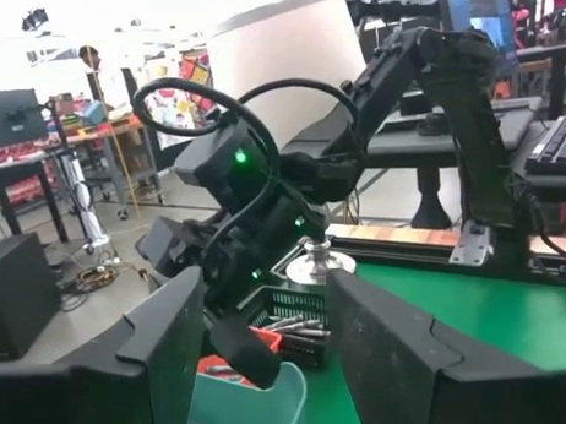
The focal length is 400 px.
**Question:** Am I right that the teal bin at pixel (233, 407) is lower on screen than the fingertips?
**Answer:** Yes.

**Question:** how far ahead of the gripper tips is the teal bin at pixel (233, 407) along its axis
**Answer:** The teal bin at pixel (233, 407) is 24.2 cm ahead.

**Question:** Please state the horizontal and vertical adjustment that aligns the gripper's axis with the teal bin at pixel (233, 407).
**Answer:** The alignment correction needed for the teal bin at pixel (233, 407) in the tool frame is 0.8 cm left and 29.3 cm down.

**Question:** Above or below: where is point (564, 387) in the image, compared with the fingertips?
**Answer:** Point (564, 387) appears below the fingertips in the image.

